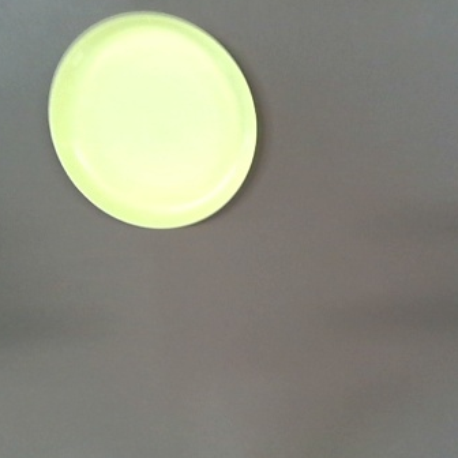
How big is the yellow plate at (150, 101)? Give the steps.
Actual size ≈ 18.6 cm
Edges: (152, 12), (152, 226)
Size in pixels = 226 - 12 = 214 px
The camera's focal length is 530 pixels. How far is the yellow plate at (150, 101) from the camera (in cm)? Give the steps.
Depth = focal length · actual size / size in pixels = 530 · 18.6 / 214 = 46.1 cm
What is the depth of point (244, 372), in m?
0.58
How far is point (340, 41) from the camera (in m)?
0.46
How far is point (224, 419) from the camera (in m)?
0.60
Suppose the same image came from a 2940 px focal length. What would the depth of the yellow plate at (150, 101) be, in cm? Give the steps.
Depth = focal length · actual size / size in pixels = 2940 · 18.6 / 214 = 255.5 cm
